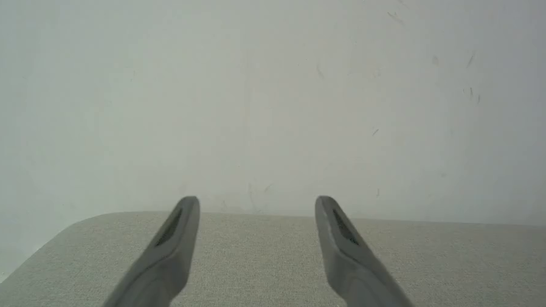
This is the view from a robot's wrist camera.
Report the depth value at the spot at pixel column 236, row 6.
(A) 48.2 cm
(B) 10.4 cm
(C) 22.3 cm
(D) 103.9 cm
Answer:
(A) 48.2 cm
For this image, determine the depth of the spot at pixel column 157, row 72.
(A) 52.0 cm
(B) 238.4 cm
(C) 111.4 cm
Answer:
(A) 52.0 cm
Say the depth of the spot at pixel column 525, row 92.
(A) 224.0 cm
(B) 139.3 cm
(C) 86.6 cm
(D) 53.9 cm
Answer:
(D) 53.9 cm
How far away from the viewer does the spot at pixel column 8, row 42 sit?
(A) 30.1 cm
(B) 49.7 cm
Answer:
(B) 49.7 cm
